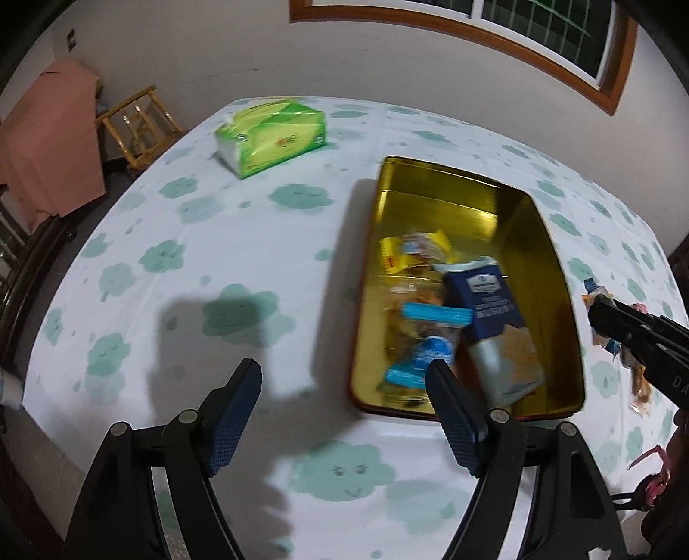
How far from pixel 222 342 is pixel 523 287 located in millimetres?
280

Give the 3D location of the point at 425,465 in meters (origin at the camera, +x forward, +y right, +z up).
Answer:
(0.146, 0.055, -0.117)

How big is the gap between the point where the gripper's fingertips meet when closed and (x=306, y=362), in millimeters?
61

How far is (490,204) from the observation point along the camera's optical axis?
0.26 m

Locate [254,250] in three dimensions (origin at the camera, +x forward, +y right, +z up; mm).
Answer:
(235, -83, 40)

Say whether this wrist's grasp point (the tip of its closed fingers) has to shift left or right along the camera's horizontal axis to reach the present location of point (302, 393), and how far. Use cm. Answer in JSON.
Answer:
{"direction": "left", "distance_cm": 2.8}

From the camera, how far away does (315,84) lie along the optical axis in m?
0.91

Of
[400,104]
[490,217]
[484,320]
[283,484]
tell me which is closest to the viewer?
[283,484]

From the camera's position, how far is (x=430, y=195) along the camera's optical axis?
0.27 metres

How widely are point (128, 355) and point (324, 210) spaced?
0.24 m

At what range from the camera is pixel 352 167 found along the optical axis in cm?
30.9

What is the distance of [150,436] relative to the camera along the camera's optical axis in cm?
6.0

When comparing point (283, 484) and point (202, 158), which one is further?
point (202, 158)

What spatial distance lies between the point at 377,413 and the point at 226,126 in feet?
1.13

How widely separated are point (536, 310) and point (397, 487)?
19.9 centimetres

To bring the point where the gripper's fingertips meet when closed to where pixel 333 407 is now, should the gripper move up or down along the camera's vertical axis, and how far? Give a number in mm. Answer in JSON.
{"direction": "down", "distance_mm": 43}

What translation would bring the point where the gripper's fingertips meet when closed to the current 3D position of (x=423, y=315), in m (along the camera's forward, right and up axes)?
(0.025, 0.049, 0.021)

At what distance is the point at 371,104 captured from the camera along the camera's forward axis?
0.45 metres

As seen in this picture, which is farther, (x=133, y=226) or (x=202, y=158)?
(x=202, y=158)

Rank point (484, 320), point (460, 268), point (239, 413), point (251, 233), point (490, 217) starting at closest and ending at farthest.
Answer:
point (239, 413)
point (484, 320)
point (460, 268)
point (251, 233)
point (490, 217)

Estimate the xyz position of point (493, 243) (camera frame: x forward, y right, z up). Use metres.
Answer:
(0.250, 0.161, 0.054)

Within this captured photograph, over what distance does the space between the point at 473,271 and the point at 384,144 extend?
260 mm

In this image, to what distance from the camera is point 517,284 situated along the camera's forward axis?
0.22 m

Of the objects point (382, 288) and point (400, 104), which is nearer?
point (382, 288)

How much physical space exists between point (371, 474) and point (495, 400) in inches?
3.67

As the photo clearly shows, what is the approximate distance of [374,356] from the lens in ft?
0.60

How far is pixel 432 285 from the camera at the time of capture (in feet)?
0.65
